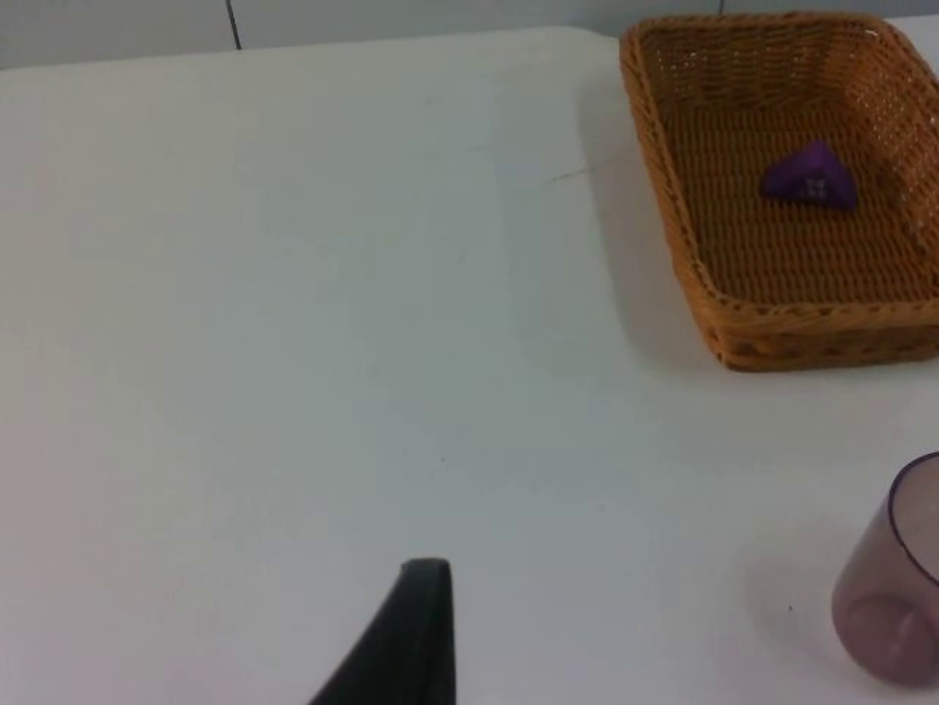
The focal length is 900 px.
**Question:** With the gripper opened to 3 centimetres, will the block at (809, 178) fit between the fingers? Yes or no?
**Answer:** no

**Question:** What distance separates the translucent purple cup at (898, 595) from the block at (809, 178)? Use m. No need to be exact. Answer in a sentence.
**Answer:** The estimated distance from the block at (809, 178) to the translucent purple cup at (898, 595) is 0.32 metres.

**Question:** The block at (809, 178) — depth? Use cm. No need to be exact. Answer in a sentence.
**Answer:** From the lens, the block at (809, 178) is about 58 centimetres away.

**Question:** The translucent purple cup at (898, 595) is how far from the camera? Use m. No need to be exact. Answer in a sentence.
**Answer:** The translucent purple cup at (898, 595) is at a depth of 0.35 metres.

